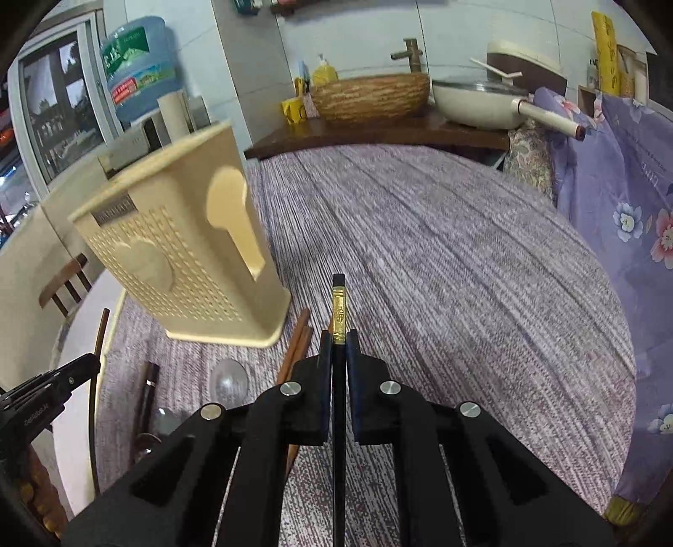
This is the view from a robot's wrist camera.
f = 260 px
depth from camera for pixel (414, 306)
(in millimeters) Approximately 197 mm.
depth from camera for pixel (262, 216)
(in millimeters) Approximately 351 mm.
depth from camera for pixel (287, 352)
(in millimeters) Approximately 181 mm.
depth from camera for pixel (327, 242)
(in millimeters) Approximately 272 mm.
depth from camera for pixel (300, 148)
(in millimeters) Approximately 685 mm.
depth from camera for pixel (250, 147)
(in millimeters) Approximately 755 mm.
